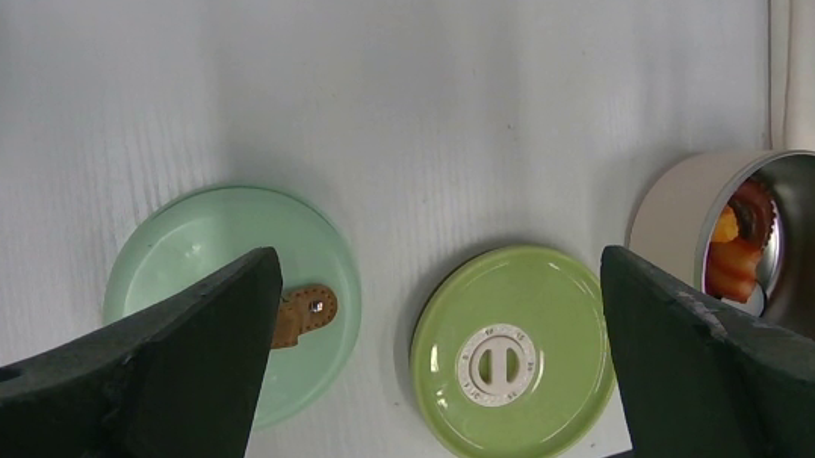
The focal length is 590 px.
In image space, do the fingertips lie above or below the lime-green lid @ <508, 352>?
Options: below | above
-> above
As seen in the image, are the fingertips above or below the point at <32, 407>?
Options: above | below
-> above
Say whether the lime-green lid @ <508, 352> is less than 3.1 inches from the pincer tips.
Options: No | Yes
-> No
